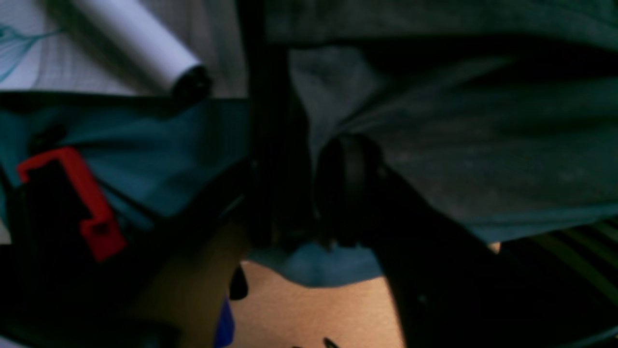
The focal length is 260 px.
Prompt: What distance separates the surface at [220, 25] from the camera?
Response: I'd say 9.9cm.

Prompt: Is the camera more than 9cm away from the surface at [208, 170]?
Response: Yes.

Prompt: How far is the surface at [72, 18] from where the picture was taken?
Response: About 9.9cm.

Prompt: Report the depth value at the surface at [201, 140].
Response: I'd say 11.3cm.

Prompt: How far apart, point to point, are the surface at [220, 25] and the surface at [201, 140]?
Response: My estimate is 4.6cm.

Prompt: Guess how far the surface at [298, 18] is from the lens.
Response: It's roughly 9.4cm from the lens.

